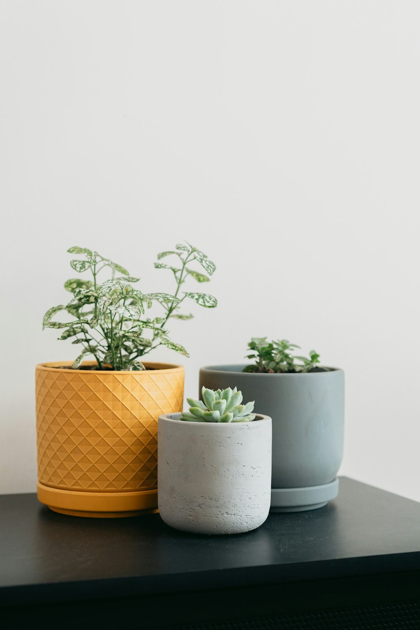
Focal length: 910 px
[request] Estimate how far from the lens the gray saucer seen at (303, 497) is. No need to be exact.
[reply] 94 cm
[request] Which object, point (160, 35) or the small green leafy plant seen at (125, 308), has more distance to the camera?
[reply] point (160, 35)
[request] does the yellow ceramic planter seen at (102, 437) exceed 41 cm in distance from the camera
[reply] yep
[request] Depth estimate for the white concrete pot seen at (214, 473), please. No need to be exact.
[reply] 85 cm
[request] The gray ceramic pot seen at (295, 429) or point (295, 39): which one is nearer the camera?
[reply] the gray ceramic pot seen at (295, 429)
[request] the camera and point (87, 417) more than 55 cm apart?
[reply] yep
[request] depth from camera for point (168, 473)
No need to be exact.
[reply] 87 cm
